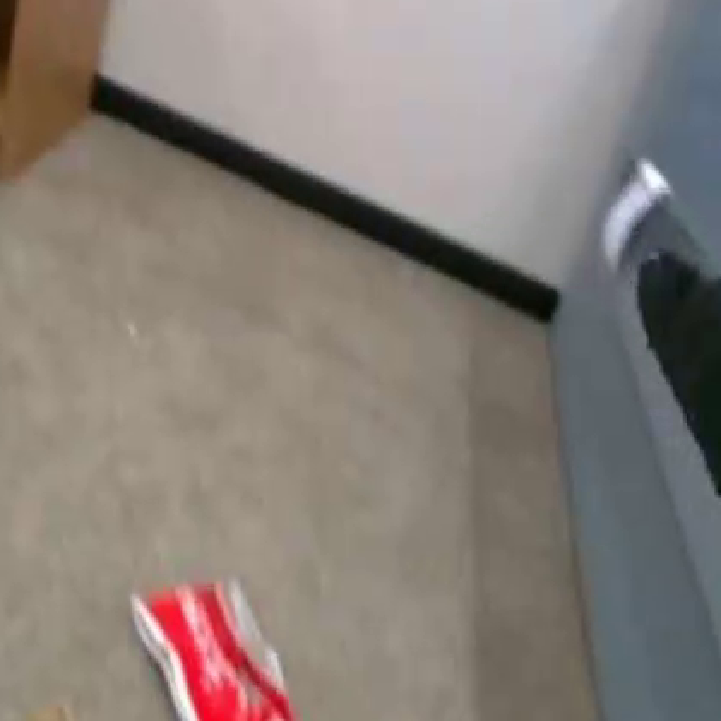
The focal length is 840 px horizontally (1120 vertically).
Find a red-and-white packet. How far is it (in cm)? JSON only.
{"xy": [220, 691], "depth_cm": 64.5}
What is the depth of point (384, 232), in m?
1.406
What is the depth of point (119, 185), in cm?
127.7
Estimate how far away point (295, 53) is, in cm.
135.9
